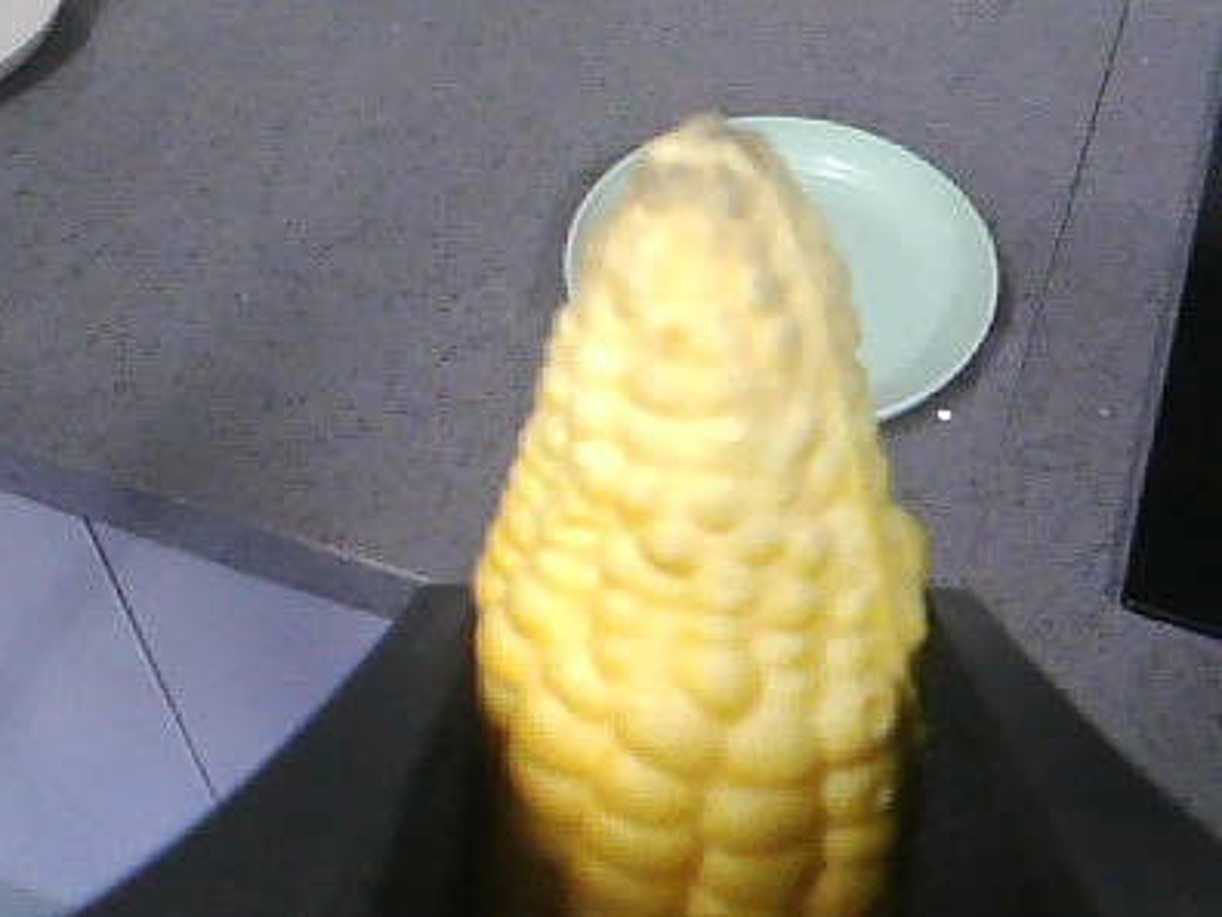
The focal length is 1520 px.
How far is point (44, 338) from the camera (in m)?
0.70
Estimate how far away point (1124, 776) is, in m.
0.09
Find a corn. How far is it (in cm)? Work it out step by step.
Location: (698, 575)
Edges: (479, 613), (920, 618)
Apparent size = √((920 − 479)² + (618 − 613)²) = 441 px
Physical size ≈ 3.1 cm
Distance = focal length × physical size ÷ apparent size = 1520 × 3.1 ÷ 441 = 10.7 cm
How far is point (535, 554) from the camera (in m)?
0.11
